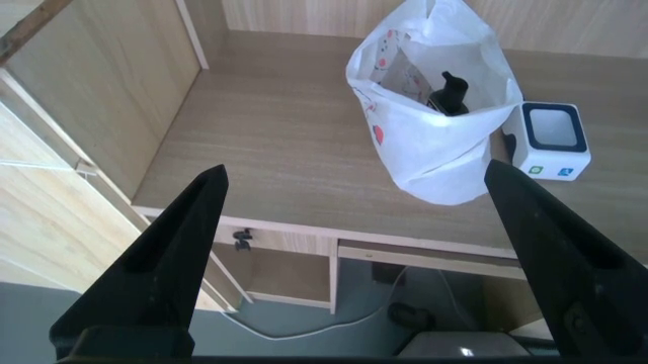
Query: From where the camera stands, is the spot at pixel (132,191) or the spot at pixel (37,41) closer?
Result: the spot at pixel (37,41)
Query: What's the camera's distance to the spot at pixel (276,321)? Use cm. A rough figure will do.
Result: about 106 centimetres
Query: How far into the scene is the spot at pixel (504,325), counting from the camera? Use cm. A rough figure will do.
Result: about 97 centimetres
Query: Quick check: how far is the spot at pixel (132,191) from the spot at pixel (330,254)? Use cm. A rough figure will do.
Result: about 33 centimetres
Query: What's the length of the vector from the spot at pixel (37,41) to the spot at pixel (462,165)? Use cm. A rough figure will do.
Result: about 50 centimetres
